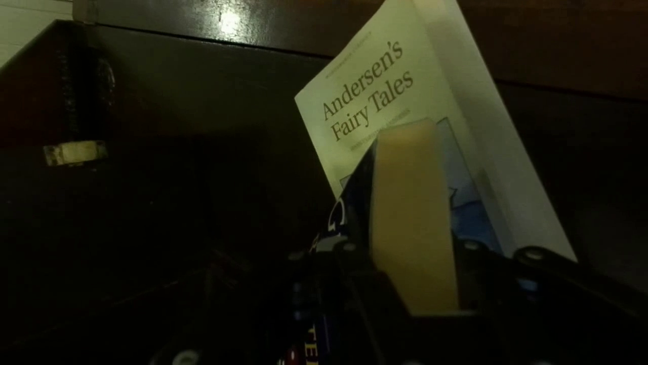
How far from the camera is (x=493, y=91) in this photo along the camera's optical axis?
20.1 cm

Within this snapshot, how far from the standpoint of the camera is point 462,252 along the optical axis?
0.127 metres

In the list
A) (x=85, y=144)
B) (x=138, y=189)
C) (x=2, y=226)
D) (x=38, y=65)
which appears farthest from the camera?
(x=38, y=65)

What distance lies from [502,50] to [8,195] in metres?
0.374

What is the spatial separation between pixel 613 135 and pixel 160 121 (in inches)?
18.01

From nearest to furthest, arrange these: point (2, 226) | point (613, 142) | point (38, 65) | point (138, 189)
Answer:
point (613, 142) < point (2, 226) < point (138, 189) < point (38, 65)

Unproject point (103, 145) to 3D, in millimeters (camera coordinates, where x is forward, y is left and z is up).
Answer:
(350, 210, 37)

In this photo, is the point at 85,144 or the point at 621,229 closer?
the point at 621,229

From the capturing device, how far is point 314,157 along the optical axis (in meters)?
0.303

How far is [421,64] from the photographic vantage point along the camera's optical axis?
8.14 inches

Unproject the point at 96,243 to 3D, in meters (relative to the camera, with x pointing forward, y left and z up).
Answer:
(0.348, 0.215, -0.055)

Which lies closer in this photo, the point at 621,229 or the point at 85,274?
the point at 621,229

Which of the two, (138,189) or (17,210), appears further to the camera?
(138,189)

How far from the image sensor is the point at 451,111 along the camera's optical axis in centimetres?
20.0

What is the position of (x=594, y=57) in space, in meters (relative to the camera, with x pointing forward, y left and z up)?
(0.175, -0.126, 0.060)

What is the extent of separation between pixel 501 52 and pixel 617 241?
4.37 inches

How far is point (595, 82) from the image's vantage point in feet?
0.578

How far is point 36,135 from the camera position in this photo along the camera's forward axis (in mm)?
608

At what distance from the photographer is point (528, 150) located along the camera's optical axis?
19.9cm

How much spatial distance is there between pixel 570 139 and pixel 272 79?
8.83 inches

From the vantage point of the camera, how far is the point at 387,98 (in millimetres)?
226

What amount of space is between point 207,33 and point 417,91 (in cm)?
24.9

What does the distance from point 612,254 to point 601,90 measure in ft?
0.264
